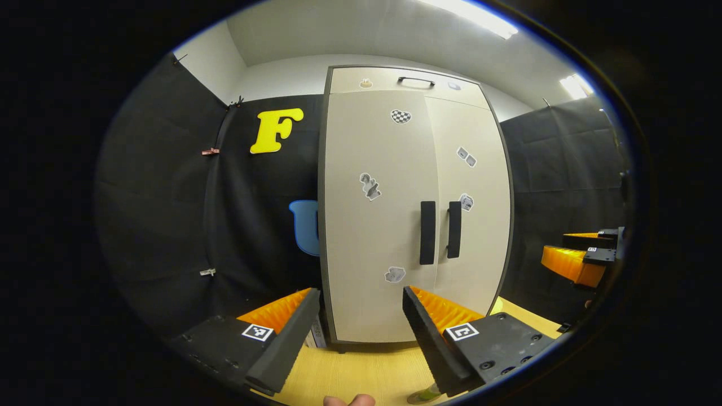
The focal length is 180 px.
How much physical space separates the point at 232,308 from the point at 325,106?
1191mm

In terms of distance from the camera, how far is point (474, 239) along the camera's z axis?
1.294 ft

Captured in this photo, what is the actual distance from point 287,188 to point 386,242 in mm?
673

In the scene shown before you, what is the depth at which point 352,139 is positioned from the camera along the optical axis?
1.319 ft

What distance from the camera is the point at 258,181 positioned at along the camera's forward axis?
833 mm

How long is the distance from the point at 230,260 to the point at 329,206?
2.601 ft

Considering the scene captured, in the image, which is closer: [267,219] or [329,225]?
[329,225]

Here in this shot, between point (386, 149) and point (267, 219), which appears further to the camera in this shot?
point (267, 219)

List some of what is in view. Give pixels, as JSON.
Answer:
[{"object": "pale wooden table", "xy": [361, 372]}]

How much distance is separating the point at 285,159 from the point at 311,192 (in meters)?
0.253

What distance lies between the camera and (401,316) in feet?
1.283

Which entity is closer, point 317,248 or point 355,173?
point 355,173

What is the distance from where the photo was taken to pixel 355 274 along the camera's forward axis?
39.5cm

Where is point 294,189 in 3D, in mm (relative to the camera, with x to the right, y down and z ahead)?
(-337, -92, 877)

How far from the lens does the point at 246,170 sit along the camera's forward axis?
0.815 meters

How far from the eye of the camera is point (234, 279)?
739 millimetres

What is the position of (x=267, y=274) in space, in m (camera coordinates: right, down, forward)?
(-0.503, 0.425, 0.813)

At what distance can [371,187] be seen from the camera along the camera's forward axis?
39.7 centimetres
